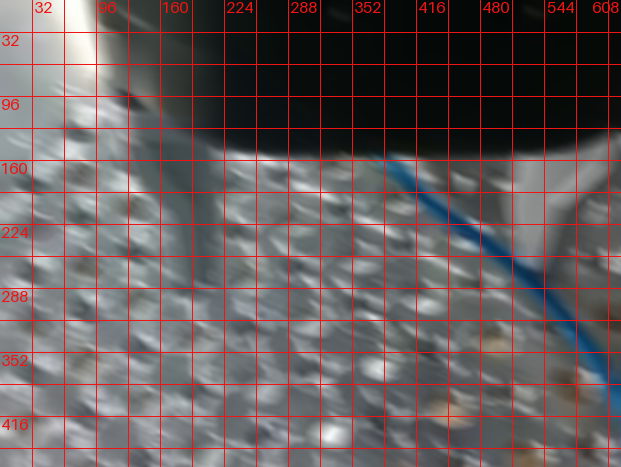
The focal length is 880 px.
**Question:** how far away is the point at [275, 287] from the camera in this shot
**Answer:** roughly 22.4 cm

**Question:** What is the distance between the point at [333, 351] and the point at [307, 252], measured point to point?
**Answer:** roughly 2.8 cm

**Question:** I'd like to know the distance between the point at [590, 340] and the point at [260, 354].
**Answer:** roughly 7.7 cm

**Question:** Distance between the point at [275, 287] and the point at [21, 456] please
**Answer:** roughly 7.4 cm

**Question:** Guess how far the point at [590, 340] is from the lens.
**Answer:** roughly 20.4 cm

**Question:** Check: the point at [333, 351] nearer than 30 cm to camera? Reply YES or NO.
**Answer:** YES

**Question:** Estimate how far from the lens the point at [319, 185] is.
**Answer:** roughly 23.6 cm

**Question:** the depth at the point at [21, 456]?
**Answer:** roughly 21.3 cm

